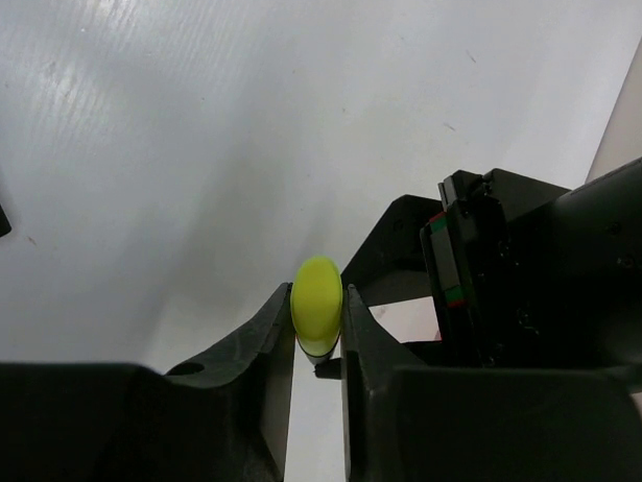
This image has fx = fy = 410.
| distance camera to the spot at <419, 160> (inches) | 14 |
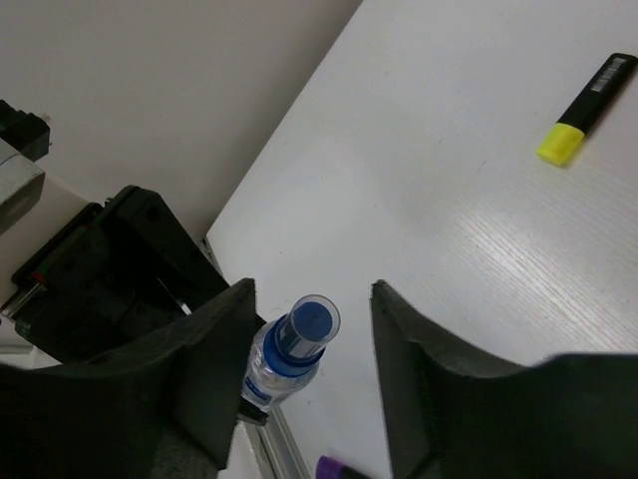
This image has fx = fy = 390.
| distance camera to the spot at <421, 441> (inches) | 3 |
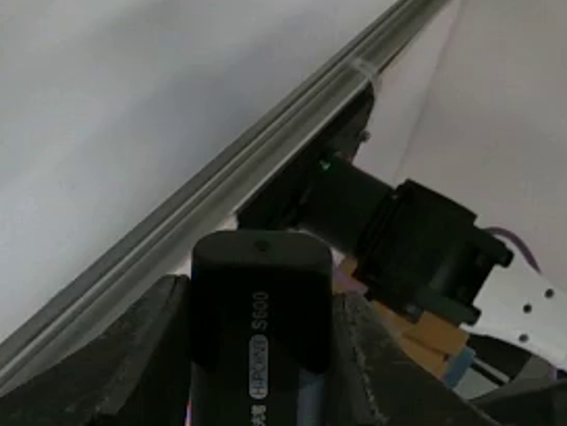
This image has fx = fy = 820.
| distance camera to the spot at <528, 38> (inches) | 31 |
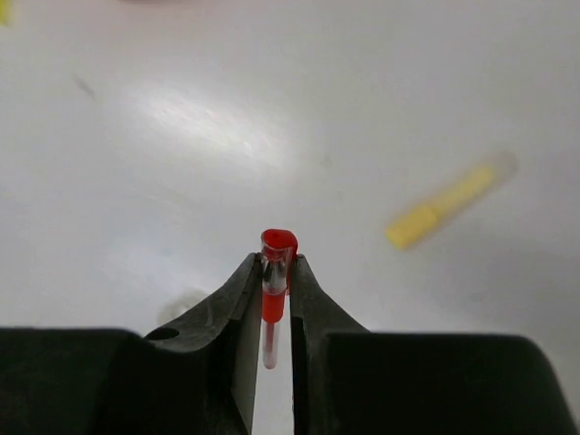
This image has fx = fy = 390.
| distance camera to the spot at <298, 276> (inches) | 5 |
